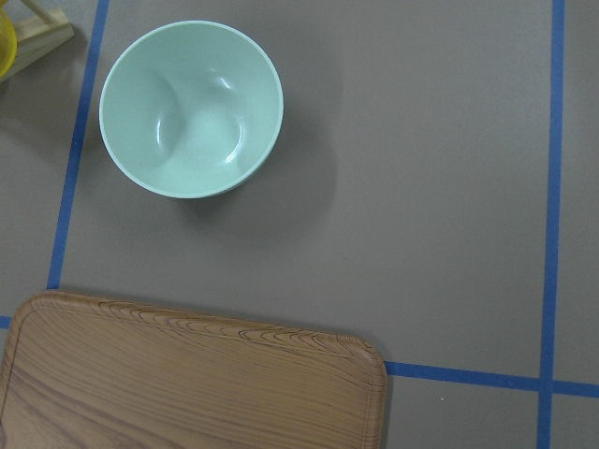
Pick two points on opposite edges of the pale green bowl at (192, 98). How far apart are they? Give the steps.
Actual size ≈ 13.5 cm
Edges: (99, 108), (283, 108)
Apparent size = 283 − 99 = 184 px
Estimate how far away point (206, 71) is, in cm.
35.7
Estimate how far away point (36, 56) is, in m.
0.384
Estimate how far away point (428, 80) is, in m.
0.372
